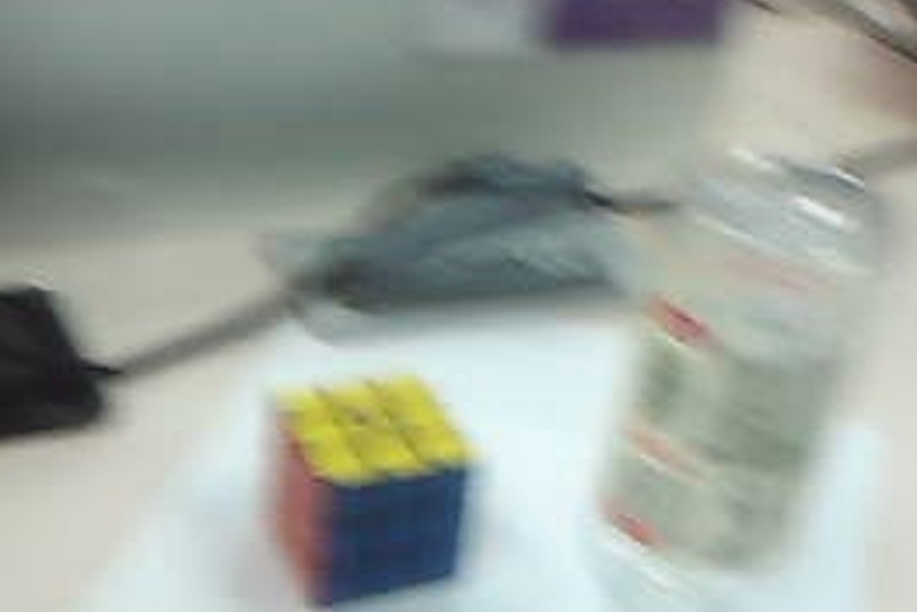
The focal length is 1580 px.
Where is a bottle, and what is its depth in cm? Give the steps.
Pixel: (733, 414)
Edges: (619, 424), (802, 482)
Size in pixels = √((802 − 619)² + (482 − 424)²) = 192 px
True size ≈ 5.4 cm
Distance from the camera = focal length × true size / size in pixels = 1580 × 5.4 / 192 = 44.4 cm
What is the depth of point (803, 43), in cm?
109.5
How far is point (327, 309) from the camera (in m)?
0.714
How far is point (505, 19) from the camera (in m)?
0.771
